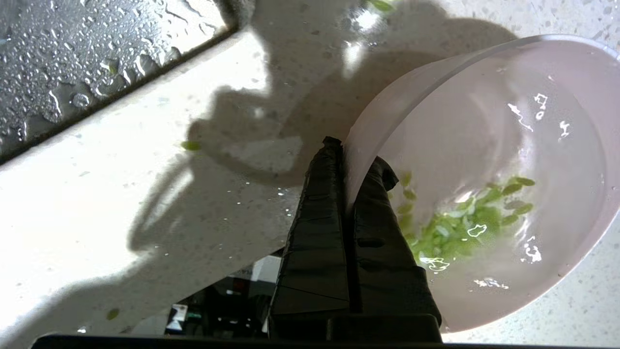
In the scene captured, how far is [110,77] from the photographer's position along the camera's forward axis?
0.141m

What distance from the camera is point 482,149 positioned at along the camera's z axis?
0.553ft

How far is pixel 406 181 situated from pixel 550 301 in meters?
0.213

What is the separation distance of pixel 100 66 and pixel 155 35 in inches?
1.11

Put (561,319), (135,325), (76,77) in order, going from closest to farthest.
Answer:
1. (76,77)
2. (135,325)
3. (561,319)

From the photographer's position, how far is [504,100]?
0.509 ft

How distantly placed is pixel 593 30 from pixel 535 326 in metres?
0.244

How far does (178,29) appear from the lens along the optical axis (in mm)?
140

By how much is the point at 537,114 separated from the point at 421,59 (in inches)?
2.47

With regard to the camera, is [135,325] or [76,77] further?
[135,325]

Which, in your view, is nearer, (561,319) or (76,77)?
(76,77)

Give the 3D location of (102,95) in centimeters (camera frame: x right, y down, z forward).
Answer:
(-9.5, -3.8, 14.4)

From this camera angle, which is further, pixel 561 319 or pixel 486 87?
pixel 561 319

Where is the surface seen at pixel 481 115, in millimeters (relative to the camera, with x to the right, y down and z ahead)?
(87, -33, 161)

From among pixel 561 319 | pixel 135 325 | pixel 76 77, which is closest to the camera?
pixel 76 77

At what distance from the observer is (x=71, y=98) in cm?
14.2

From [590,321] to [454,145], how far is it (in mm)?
273

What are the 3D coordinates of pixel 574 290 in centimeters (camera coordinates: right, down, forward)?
(22.9, 9.6, 27.4)

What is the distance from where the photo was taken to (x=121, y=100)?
0.145 m

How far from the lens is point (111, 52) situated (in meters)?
0.138

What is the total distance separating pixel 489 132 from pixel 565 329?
0.254 metres

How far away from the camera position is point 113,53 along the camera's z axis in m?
0.138

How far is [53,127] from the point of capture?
14.5cm
